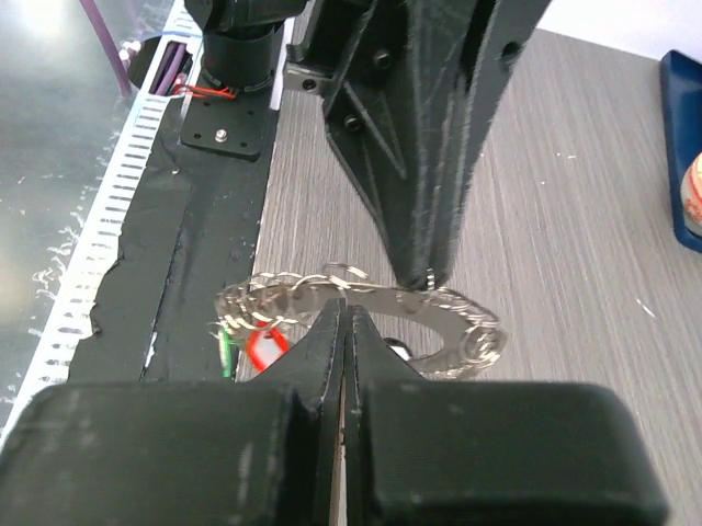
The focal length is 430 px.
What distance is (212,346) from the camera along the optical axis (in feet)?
0.992

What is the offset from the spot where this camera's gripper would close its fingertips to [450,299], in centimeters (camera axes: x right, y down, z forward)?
(4.1, -0.3, 2.0)

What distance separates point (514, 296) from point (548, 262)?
60 millimetres

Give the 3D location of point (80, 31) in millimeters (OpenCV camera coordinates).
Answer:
(-259, -220, 404)

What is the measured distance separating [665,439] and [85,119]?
0.554 metres

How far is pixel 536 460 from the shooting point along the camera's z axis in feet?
0.101

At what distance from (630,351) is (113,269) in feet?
1.431

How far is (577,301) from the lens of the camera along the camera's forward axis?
39.5cm

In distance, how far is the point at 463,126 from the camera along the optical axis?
0.141 m

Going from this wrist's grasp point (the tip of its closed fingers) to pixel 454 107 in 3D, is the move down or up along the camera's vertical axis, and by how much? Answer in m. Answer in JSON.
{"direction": "up", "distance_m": 0.068}

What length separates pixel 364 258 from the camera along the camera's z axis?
365mm

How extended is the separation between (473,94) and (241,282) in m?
0.239

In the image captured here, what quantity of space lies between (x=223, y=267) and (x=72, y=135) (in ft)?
0.568

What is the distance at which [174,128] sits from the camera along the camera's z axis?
378 mm

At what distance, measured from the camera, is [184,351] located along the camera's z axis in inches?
11.67

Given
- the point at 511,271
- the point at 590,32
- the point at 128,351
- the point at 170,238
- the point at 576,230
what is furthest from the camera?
the point at 590,32

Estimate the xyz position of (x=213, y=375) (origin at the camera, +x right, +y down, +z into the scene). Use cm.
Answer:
(-9.5, 7.7, 29.3)

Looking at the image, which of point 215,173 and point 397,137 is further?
point 215,173

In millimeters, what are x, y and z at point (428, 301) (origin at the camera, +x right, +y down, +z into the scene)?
(29, 15, 167)

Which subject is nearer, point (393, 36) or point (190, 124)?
point (393, 36)

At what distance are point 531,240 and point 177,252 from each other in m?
0.321

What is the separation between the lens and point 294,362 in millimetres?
91

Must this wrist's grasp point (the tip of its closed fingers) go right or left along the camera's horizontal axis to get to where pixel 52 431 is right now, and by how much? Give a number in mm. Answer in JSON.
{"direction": "left", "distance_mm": 20}

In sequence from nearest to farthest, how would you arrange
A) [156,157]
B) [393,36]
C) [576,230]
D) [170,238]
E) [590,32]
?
[393,36], [170,238], [156,157], [576,230], [590,32]

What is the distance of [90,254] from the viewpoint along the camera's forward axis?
1.022ft

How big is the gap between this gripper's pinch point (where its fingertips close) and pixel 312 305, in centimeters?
2.2

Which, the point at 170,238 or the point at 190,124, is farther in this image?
the point at 190,124
